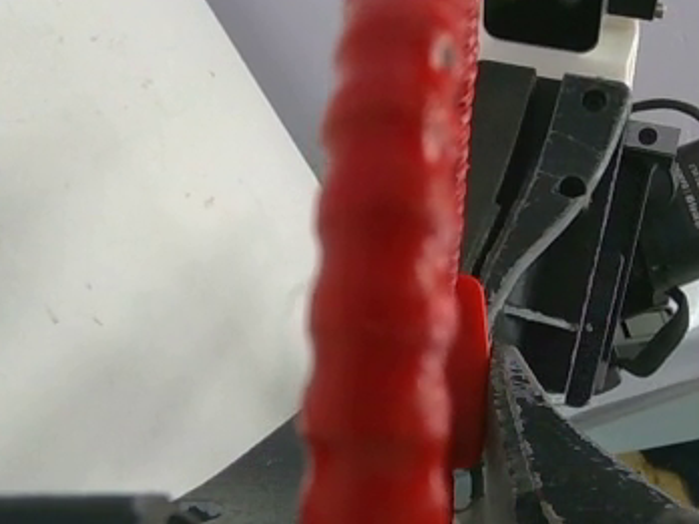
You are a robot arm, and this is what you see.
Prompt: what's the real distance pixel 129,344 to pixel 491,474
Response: Looks like 0.373 meters.

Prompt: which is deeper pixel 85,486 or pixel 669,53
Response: Pixel 669,53 is further away.

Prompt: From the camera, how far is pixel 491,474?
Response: Estimated at 0.112 meters.

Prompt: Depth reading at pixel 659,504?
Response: I'd say 0.073 meters.

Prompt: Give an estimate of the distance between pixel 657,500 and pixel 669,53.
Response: They're about 0.722 meters apart.

